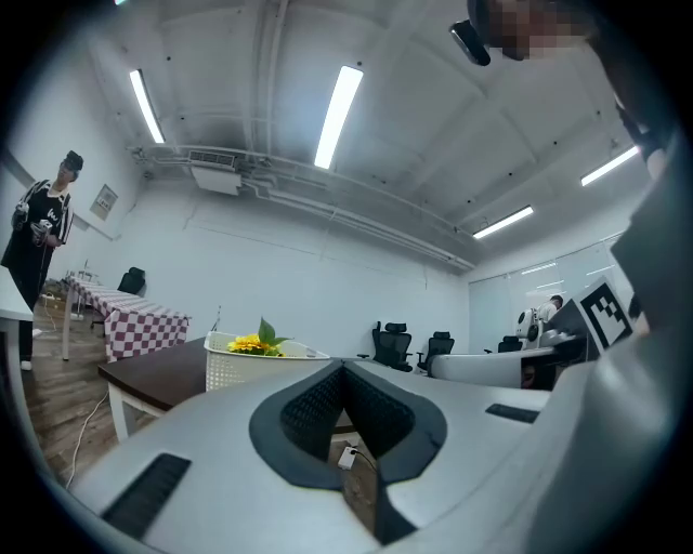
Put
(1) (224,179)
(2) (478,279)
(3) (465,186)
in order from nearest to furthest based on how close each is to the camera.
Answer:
1. (1) (224,179)
2. (3) (465,186)
3. (2) (478,279)

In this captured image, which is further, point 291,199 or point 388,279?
point 388,279

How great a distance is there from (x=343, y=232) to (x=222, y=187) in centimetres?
233.9

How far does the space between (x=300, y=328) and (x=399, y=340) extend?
1.474 m

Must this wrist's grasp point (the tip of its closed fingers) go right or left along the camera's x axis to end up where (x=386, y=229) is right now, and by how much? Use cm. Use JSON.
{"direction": "right", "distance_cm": 69.3}

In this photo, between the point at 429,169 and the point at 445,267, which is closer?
the point at 429,169

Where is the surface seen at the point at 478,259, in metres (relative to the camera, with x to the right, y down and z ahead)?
(3.330, -0.436, 3.441)

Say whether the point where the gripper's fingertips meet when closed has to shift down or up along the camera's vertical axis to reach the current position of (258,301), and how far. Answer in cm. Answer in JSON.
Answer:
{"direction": "down", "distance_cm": 32.8}

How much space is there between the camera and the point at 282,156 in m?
2.342

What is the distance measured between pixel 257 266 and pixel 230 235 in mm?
758

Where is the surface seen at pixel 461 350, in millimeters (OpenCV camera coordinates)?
(2785, 1772, 3239)

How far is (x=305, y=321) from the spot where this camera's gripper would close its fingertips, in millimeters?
2520

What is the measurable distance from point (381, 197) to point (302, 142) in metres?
1.790

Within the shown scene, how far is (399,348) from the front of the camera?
6.811 ft

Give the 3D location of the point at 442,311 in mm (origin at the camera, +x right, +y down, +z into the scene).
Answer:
(2206, 794, 3371)

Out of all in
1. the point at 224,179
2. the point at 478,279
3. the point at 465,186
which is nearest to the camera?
the point at 224,179

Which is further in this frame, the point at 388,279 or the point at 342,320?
the point at 388,279

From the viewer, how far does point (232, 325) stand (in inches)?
82.29

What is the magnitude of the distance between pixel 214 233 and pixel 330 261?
208.5 centimetres

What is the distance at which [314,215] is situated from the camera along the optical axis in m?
2.962

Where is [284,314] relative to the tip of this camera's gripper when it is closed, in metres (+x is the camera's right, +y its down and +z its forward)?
(-0.951, 0.531, 2.277)

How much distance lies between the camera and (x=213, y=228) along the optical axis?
229.4 cm

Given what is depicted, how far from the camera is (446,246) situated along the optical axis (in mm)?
3743

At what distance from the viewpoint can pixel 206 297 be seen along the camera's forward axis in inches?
80.36

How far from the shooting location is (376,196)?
120.11 inches

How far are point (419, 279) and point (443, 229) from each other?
4.091ft

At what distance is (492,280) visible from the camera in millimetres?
2997
